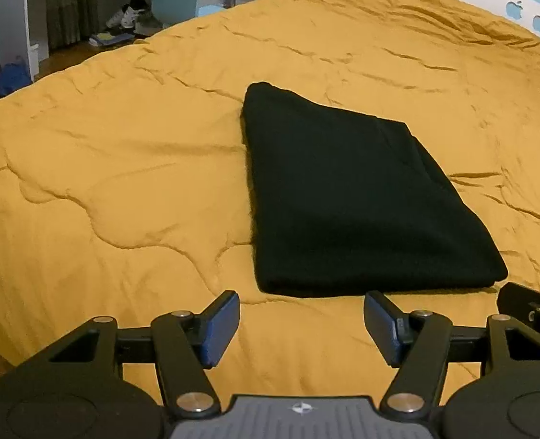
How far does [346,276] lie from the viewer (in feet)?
0.847

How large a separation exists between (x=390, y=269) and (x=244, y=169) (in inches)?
7.02

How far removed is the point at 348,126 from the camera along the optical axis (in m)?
0.451

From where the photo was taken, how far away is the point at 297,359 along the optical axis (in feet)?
0.728

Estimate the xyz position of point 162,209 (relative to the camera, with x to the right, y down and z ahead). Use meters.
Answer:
(-0.094, -0.008, 0.302)

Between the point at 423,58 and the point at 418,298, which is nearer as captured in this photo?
the point at 418,298

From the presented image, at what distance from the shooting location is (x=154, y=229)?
0.283 m

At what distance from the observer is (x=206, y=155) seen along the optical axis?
0.376 m

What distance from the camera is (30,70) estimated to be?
1.603m

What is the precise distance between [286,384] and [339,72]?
63.5cm

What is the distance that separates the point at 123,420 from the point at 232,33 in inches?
33.31

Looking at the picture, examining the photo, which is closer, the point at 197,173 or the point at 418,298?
the point at 418,298

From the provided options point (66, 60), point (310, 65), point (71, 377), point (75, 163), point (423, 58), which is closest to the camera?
point (71, 377)

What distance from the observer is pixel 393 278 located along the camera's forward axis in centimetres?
26.6

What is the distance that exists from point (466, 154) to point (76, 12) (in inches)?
109.31

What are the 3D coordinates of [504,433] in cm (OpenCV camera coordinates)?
(4.0, 3.9, 4.5)

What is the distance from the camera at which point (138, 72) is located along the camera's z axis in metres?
0.515

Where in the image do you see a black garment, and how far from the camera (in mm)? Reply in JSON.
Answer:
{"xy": [357, 200], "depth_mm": 318}
